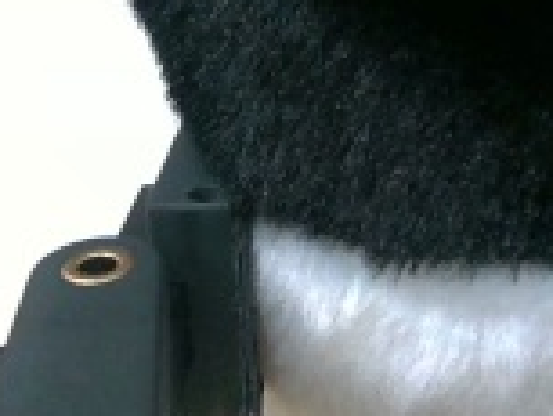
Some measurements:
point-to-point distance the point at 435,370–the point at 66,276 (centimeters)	4
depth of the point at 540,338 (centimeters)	7
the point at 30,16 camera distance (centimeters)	44
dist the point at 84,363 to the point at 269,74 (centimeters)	3
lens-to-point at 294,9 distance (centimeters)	7
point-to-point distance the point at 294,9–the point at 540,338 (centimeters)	4
